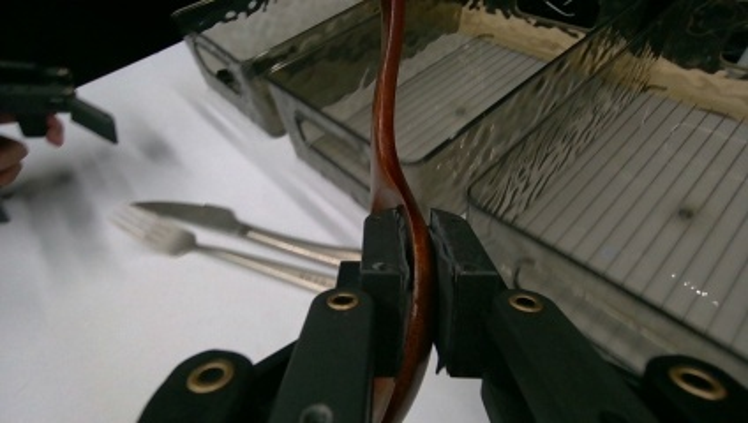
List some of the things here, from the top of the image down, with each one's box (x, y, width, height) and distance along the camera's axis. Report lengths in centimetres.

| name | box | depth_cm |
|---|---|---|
| clear plastic bin | [468, 0, 280, 384] | 24.6 |
| clear plastic bin | [268, 0, 374, 213] | 36.4 |
| clear plastic bin | [173, 0, 205, 137] | 43.1 |
| silver knife | [132, 201, 230, 65] | 29.2 |
| silver fork | [111, 208, 226, 85] | 28.8 |

